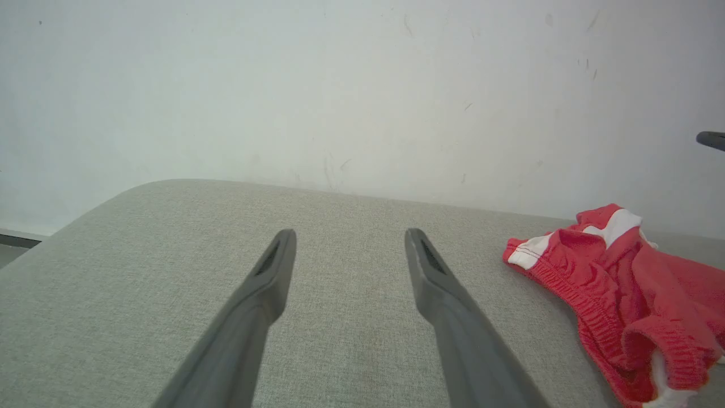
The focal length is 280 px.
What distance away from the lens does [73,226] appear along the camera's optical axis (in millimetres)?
319

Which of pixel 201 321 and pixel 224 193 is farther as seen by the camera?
pixel 224 193

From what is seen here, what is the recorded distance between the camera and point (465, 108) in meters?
0.460

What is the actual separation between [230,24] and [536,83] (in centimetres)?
49.1

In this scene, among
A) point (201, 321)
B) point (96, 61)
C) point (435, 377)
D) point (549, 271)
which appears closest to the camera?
point (435, 377)

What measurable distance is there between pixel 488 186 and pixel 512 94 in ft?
0.540

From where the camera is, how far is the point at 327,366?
186 mm

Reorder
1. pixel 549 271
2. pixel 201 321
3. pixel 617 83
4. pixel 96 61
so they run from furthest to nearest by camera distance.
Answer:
pixel 96 61
pixel 617 83
pixel 549 271
pixel 201 321

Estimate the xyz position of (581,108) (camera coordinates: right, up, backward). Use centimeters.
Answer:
(35.9, 17.6, -43.9)

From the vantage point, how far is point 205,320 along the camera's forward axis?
0.684 ft

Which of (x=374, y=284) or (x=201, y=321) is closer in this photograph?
(x=201, y=321)

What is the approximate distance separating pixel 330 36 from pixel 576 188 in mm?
514

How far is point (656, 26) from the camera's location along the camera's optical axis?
36.7cm

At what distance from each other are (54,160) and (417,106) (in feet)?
2.645

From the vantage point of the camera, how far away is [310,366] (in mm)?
184

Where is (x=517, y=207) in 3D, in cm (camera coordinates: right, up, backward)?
(30.9, 1.8, -54.6)

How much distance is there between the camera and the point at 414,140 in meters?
0.498

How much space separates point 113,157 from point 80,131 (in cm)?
7.6

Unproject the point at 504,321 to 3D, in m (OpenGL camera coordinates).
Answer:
(0.117, -0.086, -0.224)

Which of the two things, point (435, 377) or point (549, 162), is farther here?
point (549, 162)

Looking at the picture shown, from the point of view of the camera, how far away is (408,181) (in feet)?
1.779

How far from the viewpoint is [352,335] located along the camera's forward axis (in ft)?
0.675

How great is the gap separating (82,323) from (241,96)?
41.2 centimetres
